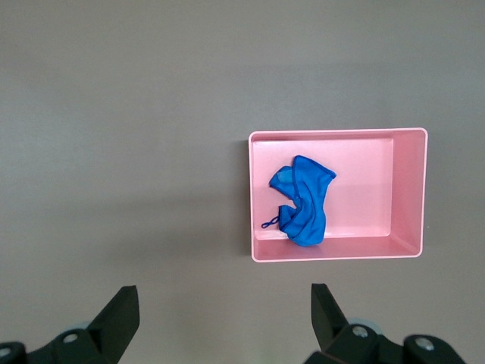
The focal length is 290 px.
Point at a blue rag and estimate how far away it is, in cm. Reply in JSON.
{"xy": [304, 182], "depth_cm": 60.1}
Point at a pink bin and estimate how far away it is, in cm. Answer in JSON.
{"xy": [374, 201], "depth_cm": 63.2}
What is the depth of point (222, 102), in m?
0.61
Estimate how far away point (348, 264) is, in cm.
65.2
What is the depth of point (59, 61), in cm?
59.5
